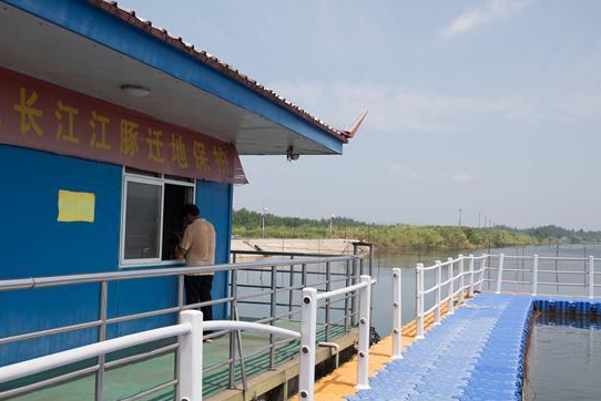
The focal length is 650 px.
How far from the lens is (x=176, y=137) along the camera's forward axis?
25.1 ft

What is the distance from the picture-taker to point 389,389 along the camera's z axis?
6.31 m

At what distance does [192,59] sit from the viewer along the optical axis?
5.34 metres

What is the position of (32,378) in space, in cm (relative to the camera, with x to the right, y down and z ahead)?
(-209, 139, 483)

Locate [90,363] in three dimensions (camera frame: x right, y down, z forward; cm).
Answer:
(-195, 152, 581)

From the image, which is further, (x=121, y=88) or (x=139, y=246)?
(x=139, y=246)

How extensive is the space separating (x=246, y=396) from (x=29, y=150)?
2.75 m

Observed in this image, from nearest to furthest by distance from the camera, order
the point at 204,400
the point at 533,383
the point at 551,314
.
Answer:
the point at 204,400 < the point at 533,383 < the point at 551,314

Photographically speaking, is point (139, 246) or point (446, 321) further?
point (446, 321)

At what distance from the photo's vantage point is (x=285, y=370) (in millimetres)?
6092

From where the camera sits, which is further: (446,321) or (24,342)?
(446,321)

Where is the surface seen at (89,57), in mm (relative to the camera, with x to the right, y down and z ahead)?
(-1571, -1069, 4677)

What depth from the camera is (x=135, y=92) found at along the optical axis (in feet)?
18.9

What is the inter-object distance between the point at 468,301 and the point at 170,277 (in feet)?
29.5

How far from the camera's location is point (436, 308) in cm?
1111

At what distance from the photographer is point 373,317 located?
16.8 metres

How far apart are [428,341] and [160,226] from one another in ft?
13.8

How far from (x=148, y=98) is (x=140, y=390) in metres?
2.81

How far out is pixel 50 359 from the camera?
2211mm

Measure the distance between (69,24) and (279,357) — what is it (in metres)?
4.09

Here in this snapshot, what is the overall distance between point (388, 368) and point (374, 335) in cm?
379

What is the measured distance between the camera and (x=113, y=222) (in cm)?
649

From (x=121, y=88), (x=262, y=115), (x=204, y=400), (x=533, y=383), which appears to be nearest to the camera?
(x=204, y=400)
